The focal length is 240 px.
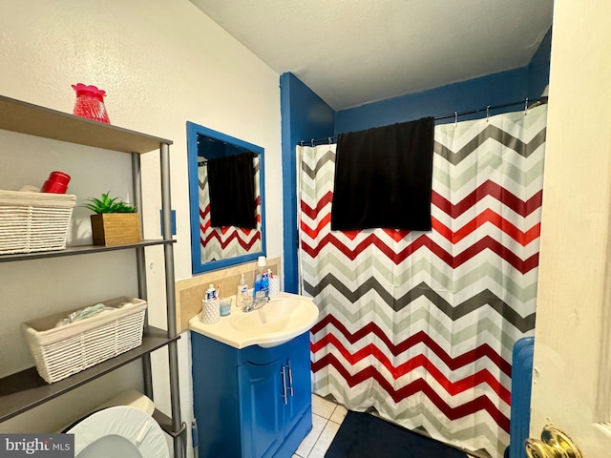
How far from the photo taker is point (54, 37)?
773 millimetres

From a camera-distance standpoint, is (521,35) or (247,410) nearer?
(247,410)

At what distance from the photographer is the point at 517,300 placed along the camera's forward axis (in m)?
1.27

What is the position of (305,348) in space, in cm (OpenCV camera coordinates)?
(0, 72, 143)

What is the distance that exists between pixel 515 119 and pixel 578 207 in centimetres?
121

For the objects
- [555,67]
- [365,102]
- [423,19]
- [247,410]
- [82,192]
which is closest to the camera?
[555,67]

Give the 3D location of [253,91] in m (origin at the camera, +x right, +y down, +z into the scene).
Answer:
(-0.33, -0.88, 1.52)

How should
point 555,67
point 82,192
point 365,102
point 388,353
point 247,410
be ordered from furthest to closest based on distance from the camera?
point 365,102, point 388,353, point 247,410, point 82,192, point 555,67

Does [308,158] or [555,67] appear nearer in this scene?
[555,67]

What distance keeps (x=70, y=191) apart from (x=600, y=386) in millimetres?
1350

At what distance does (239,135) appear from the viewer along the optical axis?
56.6 inches

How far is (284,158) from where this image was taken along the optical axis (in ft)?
5.78

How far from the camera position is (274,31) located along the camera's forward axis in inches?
52.4

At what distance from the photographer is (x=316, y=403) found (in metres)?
1.77

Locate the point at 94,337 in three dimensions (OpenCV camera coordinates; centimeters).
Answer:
(-62, 32, 70)

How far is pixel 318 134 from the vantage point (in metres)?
2.12

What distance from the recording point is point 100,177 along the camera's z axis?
34.8 inches

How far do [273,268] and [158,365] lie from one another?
32.7 inches

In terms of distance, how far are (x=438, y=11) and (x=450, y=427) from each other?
232 centimetres

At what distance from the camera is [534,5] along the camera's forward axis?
119 cm

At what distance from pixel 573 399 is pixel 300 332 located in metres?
0.87

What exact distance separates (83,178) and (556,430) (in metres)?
1.37

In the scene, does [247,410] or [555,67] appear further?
[247,410]
